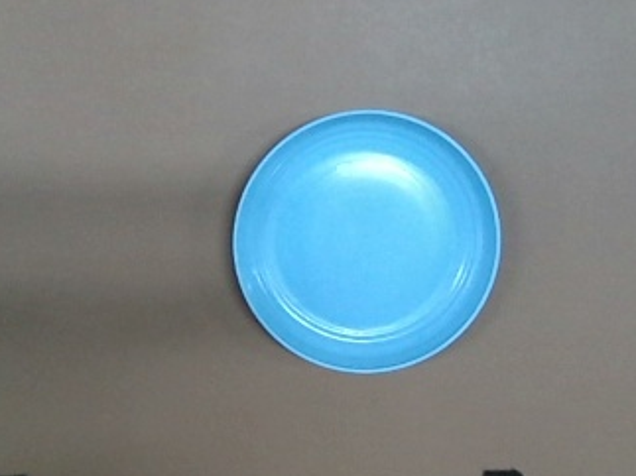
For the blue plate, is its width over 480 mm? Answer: No
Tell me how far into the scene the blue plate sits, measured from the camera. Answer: Roughly 578 mm from the viewpoint.
